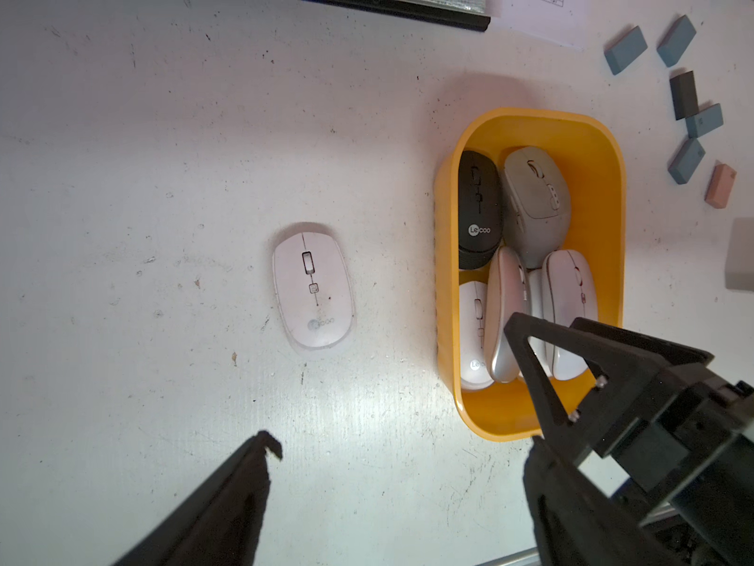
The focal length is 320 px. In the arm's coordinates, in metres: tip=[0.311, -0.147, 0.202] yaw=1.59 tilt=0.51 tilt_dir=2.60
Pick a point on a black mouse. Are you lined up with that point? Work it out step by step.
Black mouse: at (477, 171)
Where the gripper would land: (337, 337)
Gap right in the picture: about 0.125 m
Gap up in the picture: about 0.130 m
Picture right, in the arm's axes = (cos(yaw), sin(yaw)) = (cos(1.59), sin(1.59)) = (-0.019, 1.000)
Picture up, in the arm's axes = (-sin(yaw), cos(yaw)) = (-1.000, -0.019)
Move = gap right * picture right + gap up * picture up = 0.125 * (-0.019, 1.000) + 0.130 * (-1.000, -0.019) = (-0.132, 0.123) m
Goal = tip + move = (0.311, -0.147) + (-0.132, 0.123) = (0.179, -0.024) m
Length of the move = sqrt((-0.132)^2 + 0.123^2) = 0.180 m
Lined up (within 0.02 m)? 0.180 >= 0.02, so no
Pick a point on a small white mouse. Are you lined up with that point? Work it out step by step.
Small white mouse: at (307, 262)
Where the gripper would land: (337, 337)
Gap right in the picture: about -0.022 m
Gap up in the picture: about 0.056 m
Picture right, in the arm's axes = (cos(yaw), sin(yaw)) = (cos(1.59), sin(1.59)) = (-0.019, 1.000)
Picture up, in the arm's axes = (-sin(yaw), cos(yaw)) = (-1.000, -0.019)
Move = gap right * picture right + gap up * picture up = -0.022 * (-0.019, 1.000) + 0.056 * (-1.000, -0.019) = (-0.056, -0.023) m
Goal = tip + move = (0.311, -0.147) + (-0.056, -0.023) = (0.255, -0.170) m
Length of the move = sqrt((-0.056)^2 + (-0.023)^2) = 0.061 m
Lined up (within 0.02 m)? 0.061 >= 0.02, so no
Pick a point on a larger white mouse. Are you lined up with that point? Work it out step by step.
Larger white mouse: at (569, 287)
Where the gripper would land: (337, 337)
Gap right in the picture: about 0.203 m
Gap up in the picture: about 0.032 m
Picture right, in the arm's axes = (cos(yaw), sin(yaw)) = (cos(1.59), sin(1.59)) = (-0.019, 1.000)
Picture up, in the arm's axes = (-sin(yaw), cos(yaw)) = (-1.000, -0.019)
Move = gap right * picture right + gap up * picture up = 0.203 * (-0.019, 1.000) + 0.032 * (-1.000, -0.019) = (-0.036, 0.202) m
Goal = tip + move = (0.311, -0.147) + (-0.036, 0.202) = (0.275, 0.055) m
Length of the move = sqrt((-0.036)^2 + 0.202^2) = 0.205 m
Lined up (within 0.02 m)? 0.205 >= 0.02, so no
